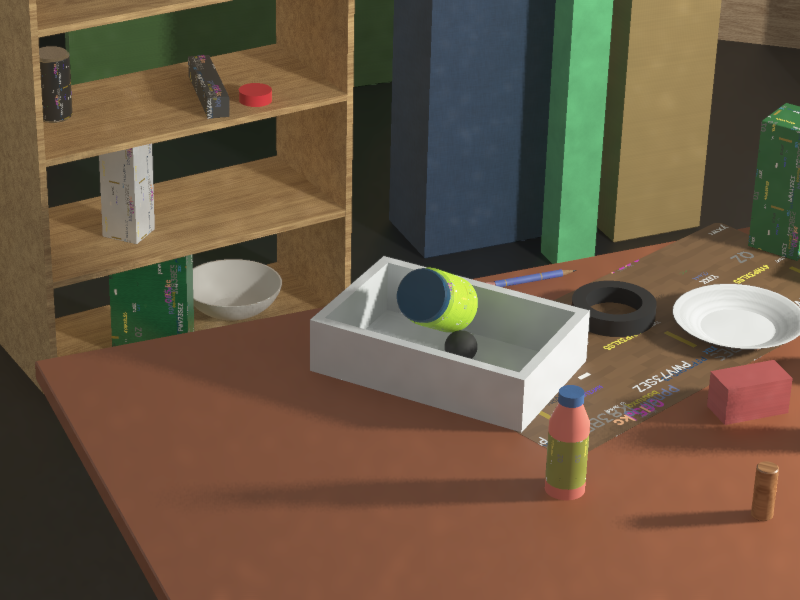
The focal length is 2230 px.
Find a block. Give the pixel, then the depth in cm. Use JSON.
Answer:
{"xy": [749, 392], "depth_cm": 276.3}

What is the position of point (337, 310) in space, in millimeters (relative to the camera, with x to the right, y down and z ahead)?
(-80, 14, 2864)

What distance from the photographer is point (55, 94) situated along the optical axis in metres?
3.92

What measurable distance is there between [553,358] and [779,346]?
13.78 inches

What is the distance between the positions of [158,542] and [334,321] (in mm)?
434

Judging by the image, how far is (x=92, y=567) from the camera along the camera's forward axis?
3.61m

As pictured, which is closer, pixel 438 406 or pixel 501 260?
pixel 438 406

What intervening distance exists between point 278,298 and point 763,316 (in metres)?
1.56

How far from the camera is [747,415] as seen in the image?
9.120 feet

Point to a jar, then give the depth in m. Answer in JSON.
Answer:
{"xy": [437, 299], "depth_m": 2.794}

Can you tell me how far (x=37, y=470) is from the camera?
12.657 feet

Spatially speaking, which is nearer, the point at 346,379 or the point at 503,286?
the point at 346,379

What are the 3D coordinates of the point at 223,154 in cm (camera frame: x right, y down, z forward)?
(-39.5, -32.6, 499.2)

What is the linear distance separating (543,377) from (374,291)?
0.30m

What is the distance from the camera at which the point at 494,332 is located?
2.94 m

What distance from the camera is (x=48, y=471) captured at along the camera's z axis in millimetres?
3856

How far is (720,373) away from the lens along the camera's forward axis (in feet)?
9.13

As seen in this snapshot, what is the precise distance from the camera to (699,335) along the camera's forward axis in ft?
9.64

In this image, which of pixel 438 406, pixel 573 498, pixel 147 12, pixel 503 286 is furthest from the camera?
pixel 147 12
